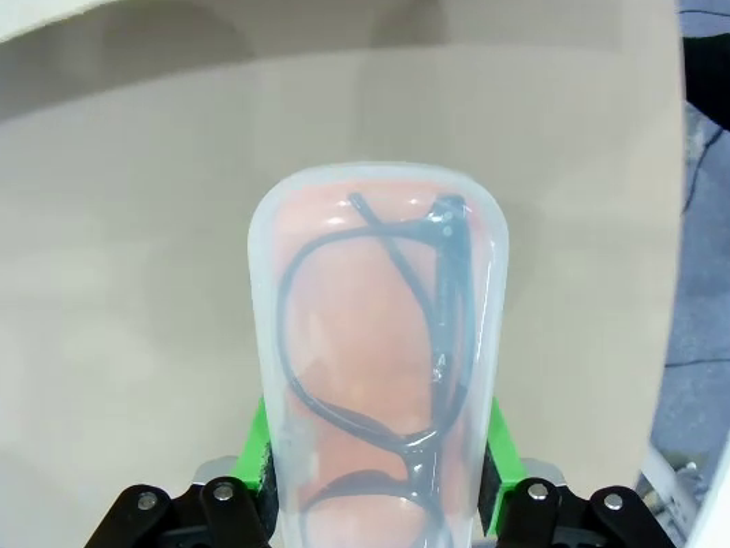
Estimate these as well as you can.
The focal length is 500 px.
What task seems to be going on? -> Picking up or moving a glasses case
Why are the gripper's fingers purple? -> The visible parts of the gripper's fingers are green and black, not purple.
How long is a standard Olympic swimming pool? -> 50 metres
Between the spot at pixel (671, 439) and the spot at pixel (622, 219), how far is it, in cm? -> roughly 145.4 centimetres
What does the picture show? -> A gripper holds a translucent case with dark-framed glasses inside, above a pale surface.
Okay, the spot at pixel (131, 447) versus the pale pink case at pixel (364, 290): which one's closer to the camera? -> the pale pink case at pixel (364, 290)
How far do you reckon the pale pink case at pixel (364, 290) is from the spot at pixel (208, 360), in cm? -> roughly 16.5 centimetres
